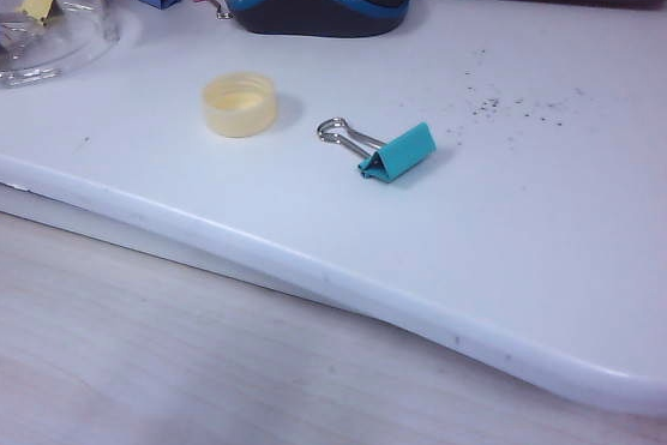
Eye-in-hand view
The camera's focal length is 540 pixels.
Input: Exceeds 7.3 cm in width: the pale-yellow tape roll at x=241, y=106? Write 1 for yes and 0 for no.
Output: 0
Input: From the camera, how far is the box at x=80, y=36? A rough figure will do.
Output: Its depth is about 27 cm.
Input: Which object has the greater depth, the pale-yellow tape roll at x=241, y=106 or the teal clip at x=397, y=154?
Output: Farther: the pale-yellow tape roll
